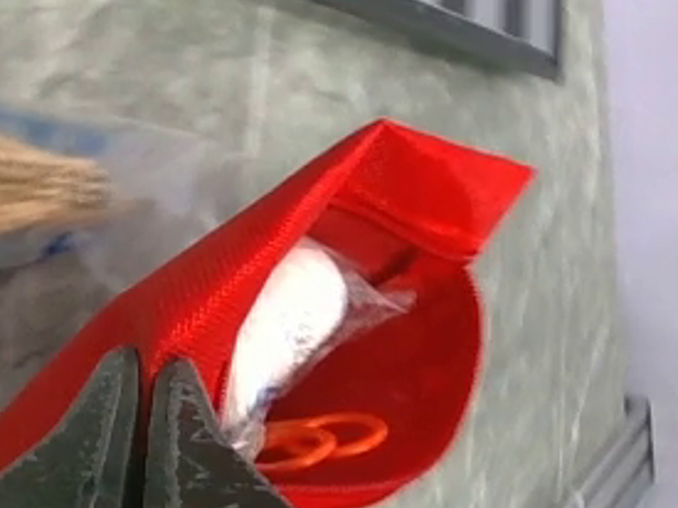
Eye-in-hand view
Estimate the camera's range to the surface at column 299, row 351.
219 mm

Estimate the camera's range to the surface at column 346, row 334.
243 mm

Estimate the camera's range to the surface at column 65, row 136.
284 mm

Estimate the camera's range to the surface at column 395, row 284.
263 mm

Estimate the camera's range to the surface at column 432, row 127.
489 mm

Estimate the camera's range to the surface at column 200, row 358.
155 mm

